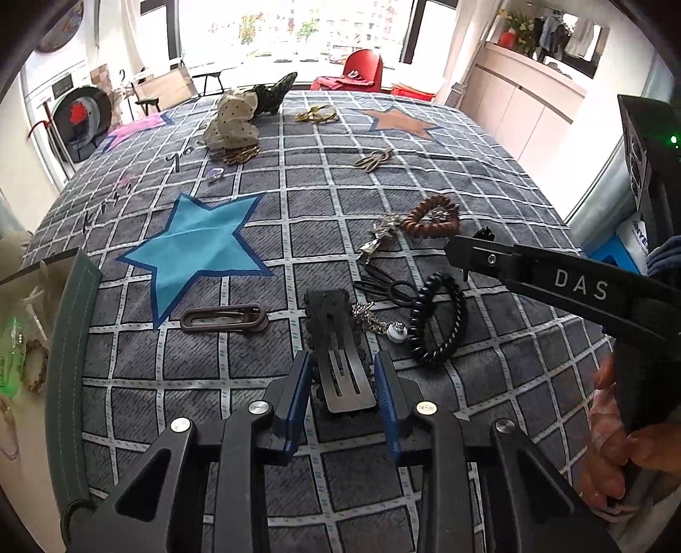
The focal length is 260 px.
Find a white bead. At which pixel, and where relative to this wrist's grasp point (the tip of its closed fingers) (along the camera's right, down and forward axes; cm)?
[395,334], offset (3.1, -1.0, 2.0)

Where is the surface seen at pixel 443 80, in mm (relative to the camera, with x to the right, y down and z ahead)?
(715, -1508, 1331)

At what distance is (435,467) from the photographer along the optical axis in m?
0.052

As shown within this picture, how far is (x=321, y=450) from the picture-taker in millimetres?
115

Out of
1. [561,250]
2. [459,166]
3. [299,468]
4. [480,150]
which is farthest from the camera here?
[480,150]

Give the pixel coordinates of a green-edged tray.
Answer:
[72,340]

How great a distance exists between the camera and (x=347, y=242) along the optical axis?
0.188 meters

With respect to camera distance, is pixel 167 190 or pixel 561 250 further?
pixel 561 250

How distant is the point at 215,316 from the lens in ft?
0.478

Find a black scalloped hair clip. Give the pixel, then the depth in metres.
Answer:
(338,340), 0.143 metres

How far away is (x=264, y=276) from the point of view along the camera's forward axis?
0.165 meters

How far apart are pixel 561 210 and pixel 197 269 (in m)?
1.385

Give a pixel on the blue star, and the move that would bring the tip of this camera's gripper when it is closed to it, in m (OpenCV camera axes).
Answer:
(200, 242), offset (-0.107, -0.071, 0.043)

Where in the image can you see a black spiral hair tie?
[438,319]

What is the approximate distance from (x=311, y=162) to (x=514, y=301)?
22.7 cm

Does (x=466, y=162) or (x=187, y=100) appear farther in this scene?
(x=187, y=100)

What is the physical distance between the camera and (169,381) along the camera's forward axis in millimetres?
121

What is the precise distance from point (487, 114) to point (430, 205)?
185.7 centimetres

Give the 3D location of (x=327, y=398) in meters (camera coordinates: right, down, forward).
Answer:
(-0.008, 0.054, 0.125)

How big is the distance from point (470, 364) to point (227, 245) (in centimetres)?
18.3

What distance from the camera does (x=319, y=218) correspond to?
19.7 centimetres

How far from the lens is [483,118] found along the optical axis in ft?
4.520

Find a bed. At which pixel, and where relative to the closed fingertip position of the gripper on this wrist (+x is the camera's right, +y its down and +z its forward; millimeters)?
[319, 225], offset (-18, -84, 62)
